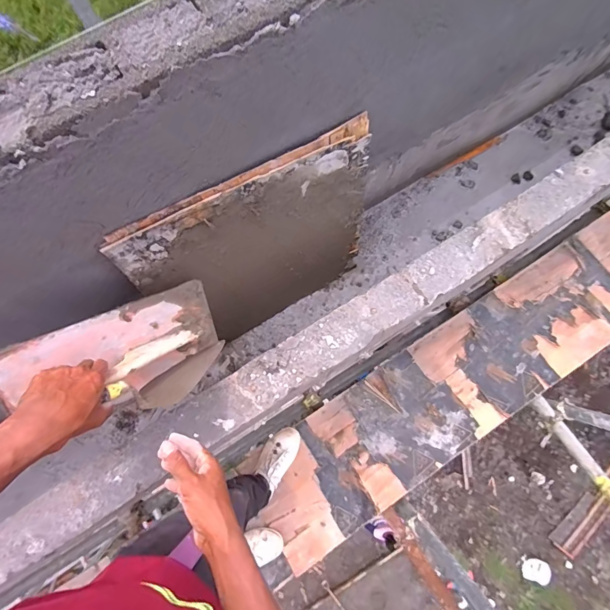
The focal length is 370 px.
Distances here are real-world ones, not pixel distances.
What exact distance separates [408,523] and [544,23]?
141.0 centimetres

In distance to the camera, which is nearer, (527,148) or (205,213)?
(205,213)

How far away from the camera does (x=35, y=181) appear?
1.384 ft

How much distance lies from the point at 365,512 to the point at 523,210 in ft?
3.372

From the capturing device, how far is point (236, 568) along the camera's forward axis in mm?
403

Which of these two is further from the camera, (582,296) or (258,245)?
(582,296)

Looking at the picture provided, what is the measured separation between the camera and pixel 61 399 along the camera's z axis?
1.506 feet

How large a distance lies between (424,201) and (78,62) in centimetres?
91.3

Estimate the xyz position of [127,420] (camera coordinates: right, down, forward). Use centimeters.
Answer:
(-45.7, 29.7, 95.9)

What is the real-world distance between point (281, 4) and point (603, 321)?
1.491m

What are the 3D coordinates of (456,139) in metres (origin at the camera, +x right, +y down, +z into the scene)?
(0.403, -0.440, 0.996)

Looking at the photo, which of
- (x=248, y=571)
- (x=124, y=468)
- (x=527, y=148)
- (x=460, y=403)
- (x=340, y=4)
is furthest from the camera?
(x=460, y=403)

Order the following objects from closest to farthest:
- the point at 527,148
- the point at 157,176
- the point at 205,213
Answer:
1. the point at 157,176
2. the point at 205,213
3. the point at 527,148

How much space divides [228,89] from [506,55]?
0.641 m

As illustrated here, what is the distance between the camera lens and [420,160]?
1.006 meters

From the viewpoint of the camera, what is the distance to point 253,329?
1017mm

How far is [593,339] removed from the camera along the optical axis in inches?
52.23

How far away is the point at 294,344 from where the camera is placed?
0.733 meters

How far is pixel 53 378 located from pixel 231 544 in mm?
303

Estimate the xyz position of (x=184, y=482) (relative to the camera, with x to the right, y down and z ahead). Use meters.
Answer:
(-0.144, 0.211, 0.445)

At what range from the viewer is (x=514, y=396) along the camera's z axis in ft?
4.272

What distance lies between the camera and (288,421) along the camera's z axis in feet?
4.663

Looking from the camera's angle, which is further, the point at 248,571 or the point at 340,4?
the point at 340,4
